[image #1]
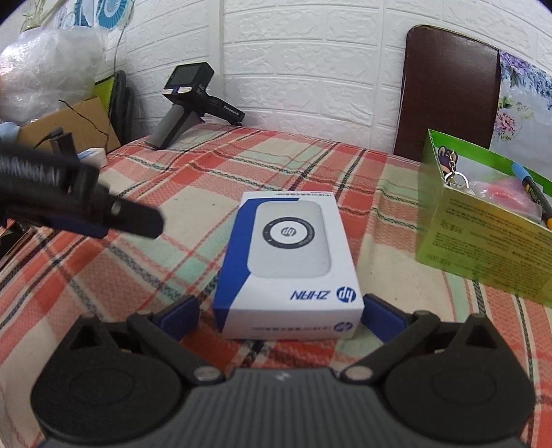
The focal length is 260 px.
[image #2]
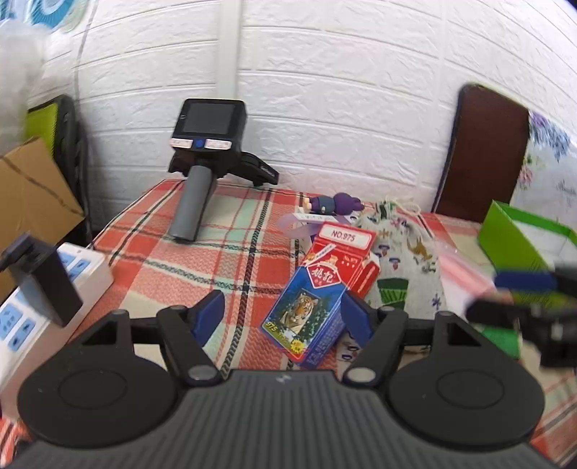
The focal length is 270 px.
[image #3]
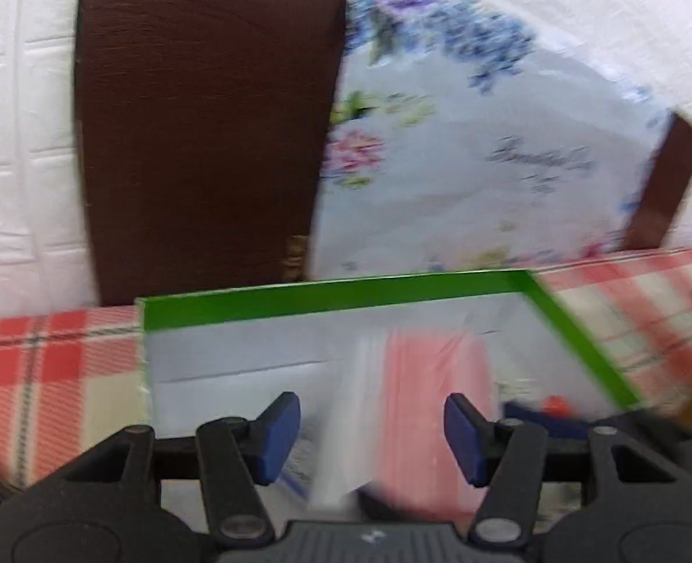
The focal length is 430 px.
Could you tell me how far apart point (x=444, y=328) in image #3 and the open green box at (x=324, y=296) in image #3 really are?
11.0 centimetres.
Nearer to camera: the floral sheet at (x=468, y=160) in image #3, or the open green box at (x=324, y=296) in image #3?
The open green box.
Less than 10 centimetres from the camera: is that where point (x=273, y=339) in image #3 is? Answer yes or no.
No.
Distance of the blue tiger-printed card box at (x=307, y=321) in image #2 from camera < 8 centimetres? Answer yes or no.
No.
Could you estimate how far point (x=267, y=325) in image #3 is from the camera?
24.7 centimetres.
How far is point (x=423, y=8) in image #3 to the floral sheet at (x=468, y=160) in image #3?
13.9 centimetres.
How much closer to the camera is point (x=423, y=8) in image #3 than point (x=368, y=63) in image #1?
9.7 centimetres.
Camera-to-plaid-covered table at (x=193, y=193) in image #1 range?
25.9 centimetres.
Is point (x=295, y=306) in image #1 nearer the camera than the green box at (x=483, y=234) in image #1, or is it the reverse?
Point (x=295, y=306) in image #1.
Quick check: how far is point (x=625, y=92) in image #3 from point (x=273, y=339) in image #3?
44.5 centimetres.
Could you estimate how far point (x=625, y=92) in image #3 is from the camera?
37.4 centimetres.
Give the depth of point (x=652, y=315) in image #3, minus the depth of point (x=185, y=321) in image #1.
31.6 centimetres.
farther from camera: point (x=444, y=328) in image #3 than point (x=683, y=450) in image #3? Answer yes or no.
Yes.
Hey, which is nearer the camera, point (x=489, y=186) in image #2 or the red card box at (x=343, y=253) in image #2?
The red card box at (x=343, y=253) in image #2.
